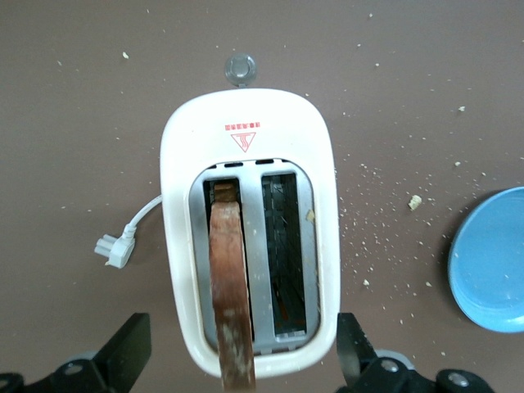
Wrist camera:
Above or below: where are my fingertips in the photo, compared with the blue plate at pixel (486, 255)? below
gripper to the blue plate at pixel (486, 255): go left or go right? right
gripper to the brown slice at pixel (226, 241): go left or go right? left
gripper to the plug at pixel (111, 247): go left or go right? left
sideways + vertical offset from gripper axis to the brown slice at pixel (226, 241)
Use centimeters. left 1.1 centimeters, up 3.9 centimeters
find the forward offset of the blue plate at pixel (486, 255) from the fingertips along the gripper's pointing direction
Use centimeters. 25.7 centimeters
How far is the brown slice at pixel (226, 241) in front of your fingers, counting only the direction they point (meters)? 0.013 meters
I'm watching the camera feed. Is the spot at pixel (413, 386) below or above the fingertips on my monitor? below
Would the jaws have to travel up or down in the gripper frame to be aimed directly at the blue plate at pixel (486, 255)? down
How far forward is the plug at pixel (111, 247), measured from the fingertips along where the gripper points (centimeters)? 19.4 centimeters
